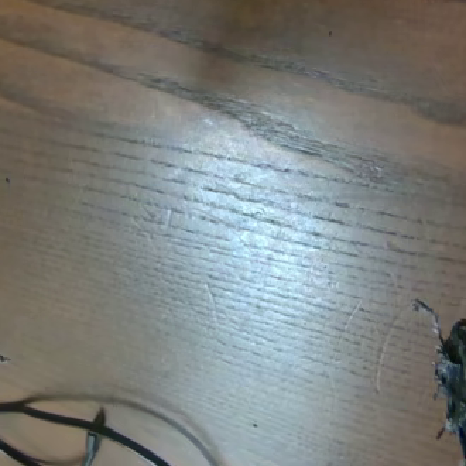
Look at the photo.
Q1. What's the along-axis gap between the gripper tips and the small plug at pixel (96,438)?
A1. 0.11m

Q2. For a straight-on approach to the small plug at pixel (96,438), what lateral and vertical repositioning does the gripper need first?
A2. Left: 0.06m and down: 0.15m

